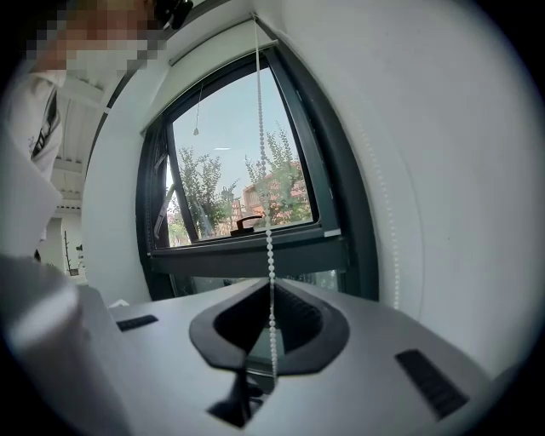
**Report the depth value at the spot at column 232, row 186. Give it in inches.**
21.1 inches

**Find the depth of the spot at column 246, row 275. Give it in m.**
0.289 metres

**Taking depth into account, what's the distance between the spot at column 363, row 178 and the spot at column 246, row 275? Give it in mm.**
313 millimetres

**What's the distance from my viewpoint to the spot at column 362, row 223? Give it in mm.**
181 millimetres

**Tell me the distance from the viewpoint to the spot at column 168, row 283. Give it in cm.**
46.1 centimetres

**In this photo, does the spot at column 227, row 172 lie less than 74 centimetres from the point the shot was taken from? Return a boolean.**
True

